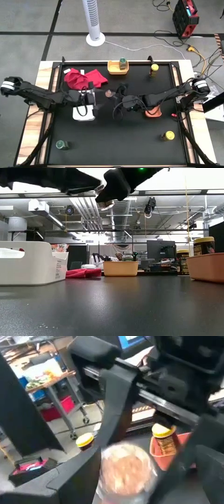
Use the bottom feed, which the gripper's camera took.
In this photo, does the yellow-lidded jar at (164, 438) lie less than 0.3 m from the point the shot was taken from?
no
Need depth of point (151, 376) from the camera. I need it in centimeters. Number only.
14.4
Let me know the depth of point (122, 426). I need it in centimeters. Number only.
14.6
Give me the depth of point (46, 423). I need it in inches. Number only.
109.2
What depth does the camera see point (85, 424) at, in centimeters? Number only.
358.3
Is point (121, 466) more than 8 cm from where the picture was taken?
yes
